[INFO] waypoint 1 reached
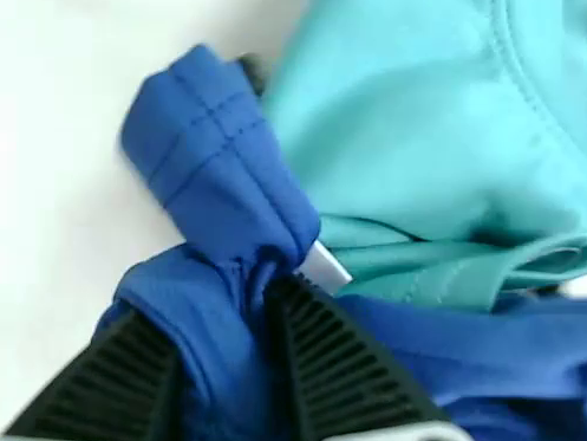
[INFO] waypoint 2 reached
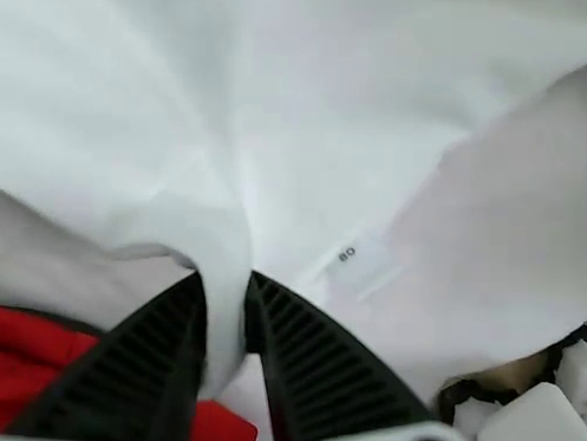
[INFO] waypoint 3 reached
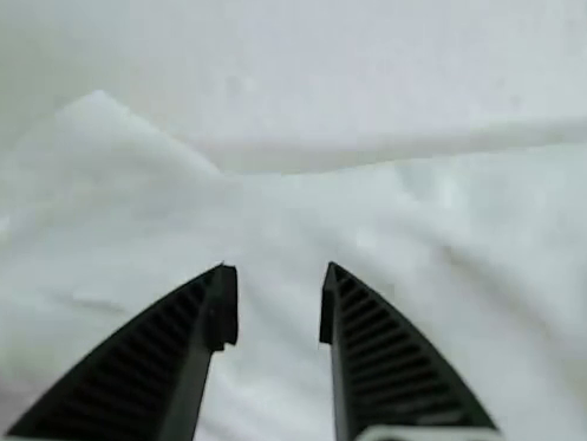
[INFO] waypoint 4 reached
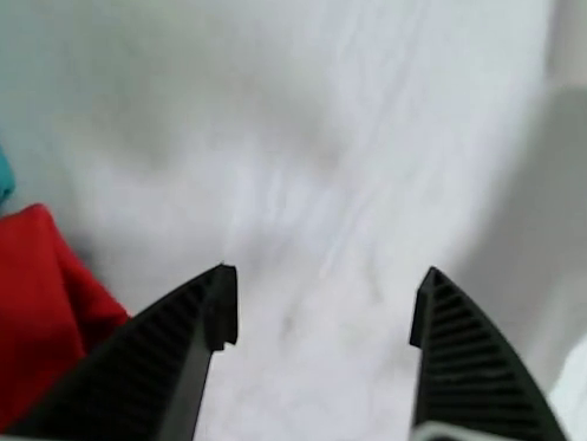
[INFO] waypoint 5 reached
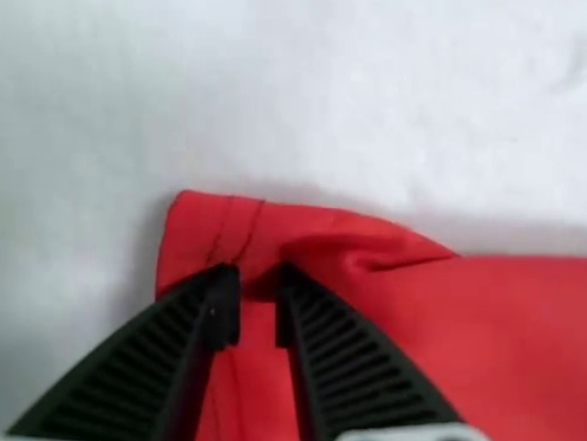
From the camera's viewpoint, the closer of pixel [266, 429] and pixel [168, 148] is pixel [168, 148].
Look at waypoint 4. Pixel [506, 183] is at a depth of 0.15 meters.
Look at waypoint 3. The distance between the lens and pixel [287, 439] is 0.21 meters.
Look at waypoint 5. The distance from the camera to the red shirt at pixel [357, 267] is 0.14 meters.
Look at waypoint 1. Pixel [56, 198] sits 0.28 meters from the camera.
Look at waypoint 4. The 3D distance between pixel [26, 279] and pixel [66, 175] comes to 0.05 meters.
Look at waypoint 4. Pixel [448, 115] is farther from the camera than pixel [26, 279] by 0.05 meters.
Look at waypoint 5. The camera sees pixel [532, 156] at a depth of 0.13 meters.
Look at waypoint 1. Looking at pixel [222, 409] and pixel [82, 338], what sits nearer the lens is pixel [222, 409].
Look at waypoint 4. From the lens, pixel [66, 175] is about 0.15 meters away.
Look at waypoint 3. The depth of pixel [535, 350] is 0.20 meters.
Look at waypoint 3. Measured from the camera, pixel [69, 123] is 0.17 meters away.
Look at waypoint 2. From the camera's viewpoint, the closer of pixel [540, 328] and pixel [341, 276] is pixel [341, 276].
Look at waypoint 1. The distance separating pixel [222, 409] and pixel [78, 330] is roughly 0.21 meters.
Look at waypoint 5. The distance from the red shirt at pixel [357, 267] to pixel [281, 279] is 0.02 meters.
